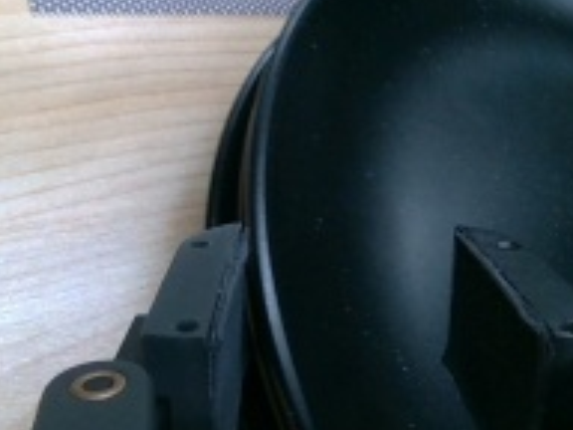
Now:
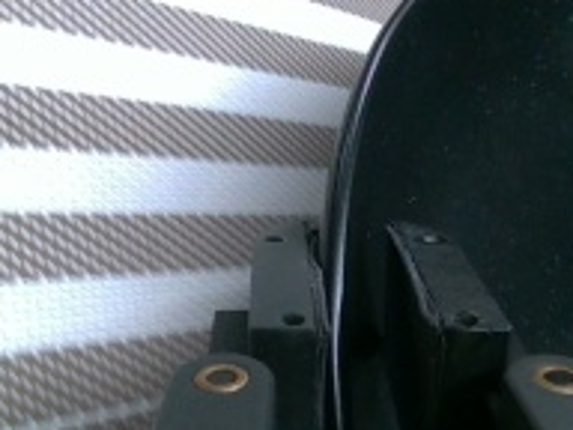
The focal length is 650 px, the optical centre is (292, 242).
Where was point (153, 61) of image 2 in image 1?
out of view
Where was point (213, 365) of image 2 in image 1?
on the gripper
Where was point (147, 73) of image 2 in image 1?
out of view
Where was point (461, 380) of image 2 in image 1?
on the gripper
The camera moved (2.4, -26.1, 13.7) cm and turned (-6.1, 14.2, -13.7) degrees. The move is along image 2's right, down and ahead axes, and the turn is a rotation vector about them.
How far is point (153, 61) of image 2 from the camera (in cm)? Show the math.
In image 1: out of view, so can't triangulate
Estimated depth ≈ 12.9 cm
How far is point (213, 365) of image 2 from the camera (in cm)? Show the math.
In image 1: it moves with the camera, so can't triangulate
Estimated depth ≈ 7.3 cm
